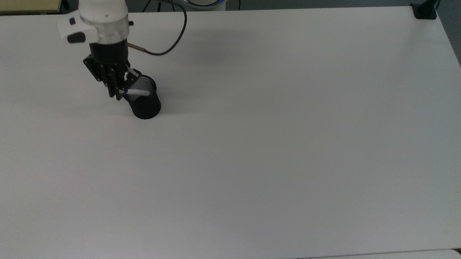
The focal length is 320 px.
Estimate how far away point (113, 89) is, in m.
0.767
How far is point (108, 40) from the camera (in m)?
0.607
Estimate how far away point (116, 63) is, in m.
0.661
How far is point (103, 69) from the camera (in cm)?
69.6
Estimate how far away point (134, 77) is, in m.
0.696
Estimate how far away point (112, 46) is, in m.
0.631
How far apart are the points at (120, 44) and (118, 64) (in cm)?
5.5
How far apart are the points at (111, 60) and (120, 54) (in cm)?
2.3
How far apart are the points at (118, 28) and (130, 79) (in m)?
0.127
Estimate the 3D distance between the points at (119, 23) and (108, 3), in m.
0.045
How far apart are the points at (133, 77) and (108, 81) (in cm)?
7.7
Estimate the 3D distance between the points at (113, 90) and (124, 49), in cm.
14.5
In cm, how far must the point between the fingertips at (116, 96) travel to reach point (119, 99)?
1.4
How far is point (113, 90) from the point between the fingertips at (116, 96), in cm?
1.7
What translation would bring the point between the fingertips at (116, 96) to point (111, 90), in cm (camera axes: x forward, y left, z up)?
-2.0, 0.5, 1.1
